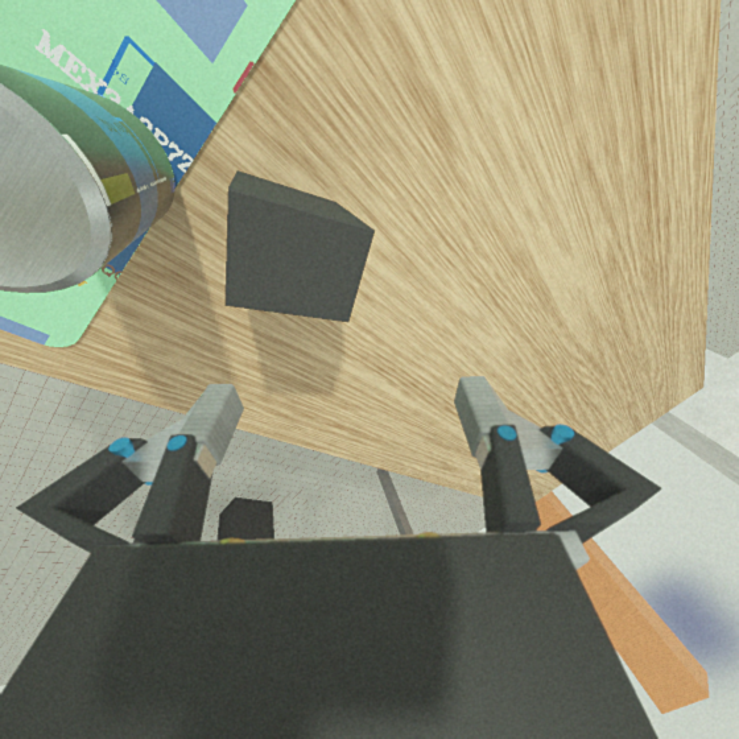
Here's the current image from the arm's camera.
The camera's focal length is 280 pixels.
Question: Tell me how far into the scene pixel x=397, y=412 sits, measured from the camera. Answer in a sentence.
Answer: Measured from the camera, pixel x=397, y=412 is 40.8 cm away.

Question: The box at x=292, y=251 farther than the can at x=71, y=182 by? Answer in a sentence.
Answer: Along the depth axis, the box at x=292, y=251 lies beyond the can at x=71, y=182 by 5.5 cm.

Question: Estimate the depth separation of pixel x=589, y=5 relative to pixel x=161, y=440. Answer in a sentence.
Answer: Depth-wise, pixel x=589, y=5 exceeds pixel x=161, y=440 by 12.1 cm.

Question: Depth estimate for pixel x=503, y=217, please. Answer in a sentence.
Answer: Judging by eye, pixel x=503, y=217 is 27.7 cm from the camera.

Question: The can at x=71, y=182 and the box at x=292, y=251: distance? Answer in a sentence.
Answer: Measured in 3D, the distance from the can at x=71, y=182 to the box at x=292, y=251 is 7.8 cm.

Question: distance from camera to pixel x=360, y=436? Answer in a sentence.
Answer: From the lens, pixel x=360, y=436 is about 41.5 cm away.

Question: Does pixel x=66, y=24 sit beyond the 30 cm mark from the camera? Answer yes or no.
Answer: no

